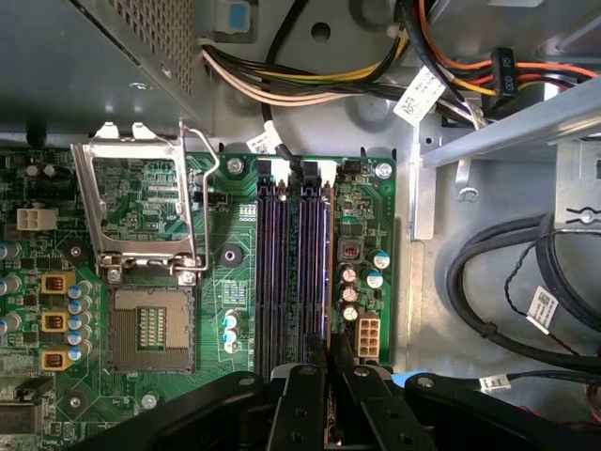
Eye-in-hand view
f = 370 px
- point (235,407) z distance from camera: 9.2 centimetres
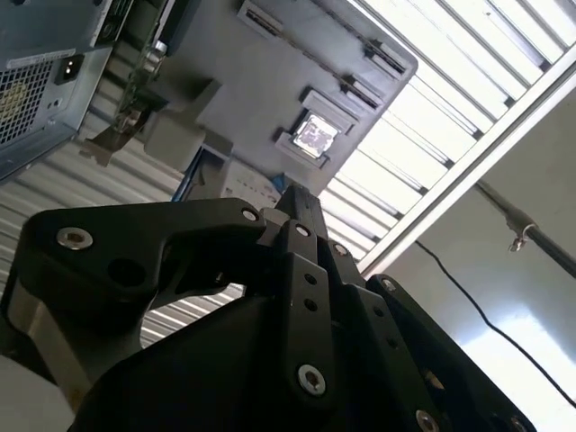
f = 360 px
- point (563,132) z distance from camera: 111.0 centimetres
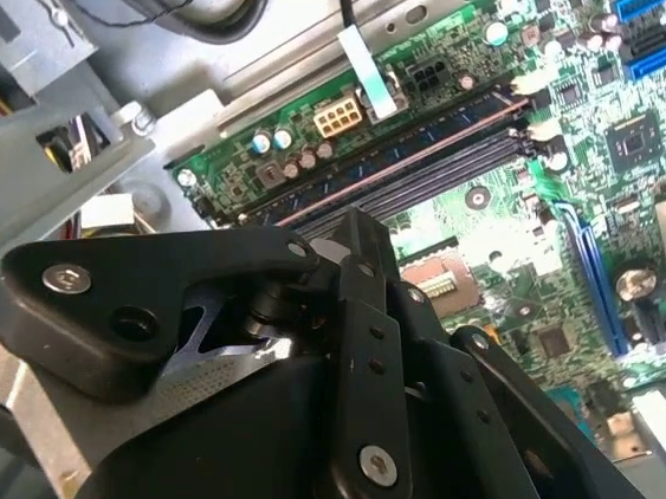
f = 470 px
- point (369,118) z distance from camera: 19.7 centimetres
